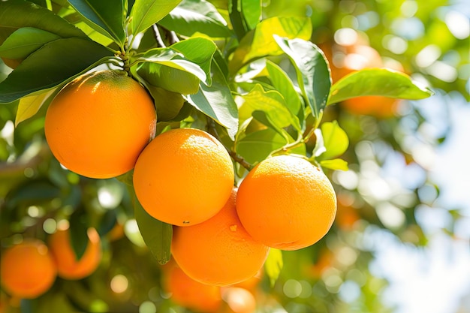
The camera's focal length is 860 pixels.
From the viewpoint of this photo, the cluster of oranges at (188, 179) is 55 cm away.
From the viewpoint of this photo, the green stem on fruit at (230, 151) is 65 cm away.
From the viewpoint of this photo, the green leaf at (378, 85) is 66 cm away.
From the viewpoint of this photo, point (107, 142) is 55 cm away.
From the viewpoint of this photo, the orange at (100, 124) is 55 cm away.
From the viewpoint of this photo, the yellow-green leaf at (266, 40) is 69 cm away.
